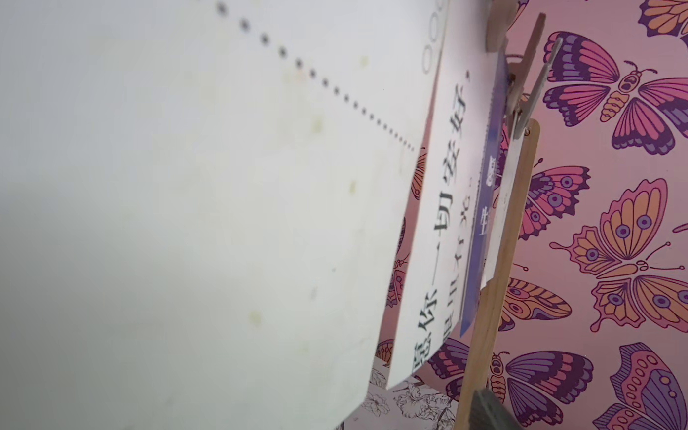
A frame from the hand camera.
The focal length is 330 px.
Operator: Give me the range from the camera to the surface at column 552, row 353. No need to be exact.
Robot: Its depth is about 23 inches.
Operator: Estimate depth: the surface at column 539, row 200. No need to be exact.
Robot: Close to 24 inches.
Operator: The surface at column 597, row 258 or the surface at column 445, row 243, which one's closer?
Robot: The surface at column 445, row 243, by the look of it.
